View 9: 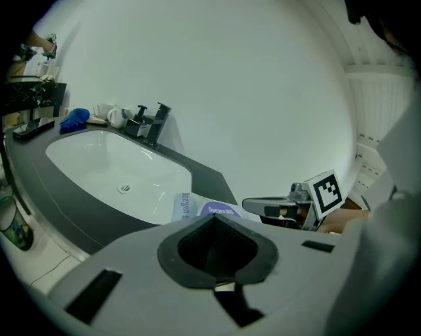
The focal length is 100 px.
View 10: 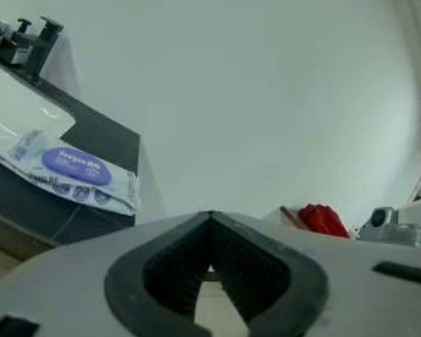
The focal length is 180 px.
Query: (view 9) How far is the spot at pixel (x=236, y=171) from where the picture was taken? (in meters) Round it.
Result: approximately 0.61 m
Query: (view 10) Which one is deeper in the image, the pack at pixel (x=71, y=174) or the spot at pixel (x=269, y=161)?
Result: the spot at pixel (x=269, y=161)
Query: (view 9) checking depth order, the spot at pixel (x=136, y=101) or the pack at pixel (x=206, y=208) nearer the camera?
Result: the pack at pixel (x=206, y=208)
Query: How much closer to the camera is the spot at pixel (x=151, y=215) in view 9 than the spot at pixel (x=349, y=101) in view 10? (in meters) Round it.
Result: 0.63 m
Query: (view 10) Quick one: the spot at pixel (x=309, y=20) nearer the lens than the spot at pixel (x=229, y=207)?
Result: yes
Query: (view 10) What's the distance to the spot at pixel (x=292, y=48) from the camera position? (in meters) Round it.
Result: approximately 0.63 m
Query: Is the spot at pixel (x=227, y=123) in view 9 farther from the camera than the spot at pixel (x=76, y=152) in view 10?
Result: yes
